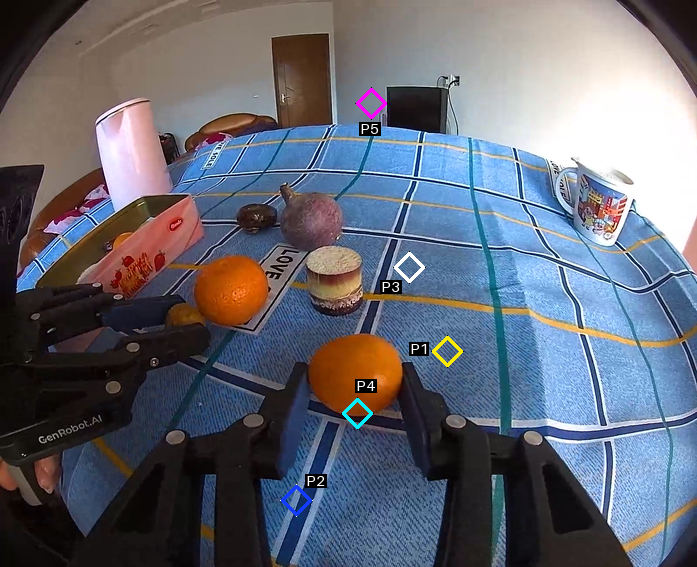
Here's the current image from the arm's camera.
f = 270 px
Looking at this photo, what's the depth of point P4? Approximately 10cm.
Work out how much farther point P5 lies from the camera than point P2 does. Approximately 224cm.
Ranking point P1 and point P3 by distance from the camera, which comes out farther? Point P3.
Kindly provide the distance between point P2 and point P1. Approximately 10cm.
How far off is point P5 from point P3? Approximately 300cm.
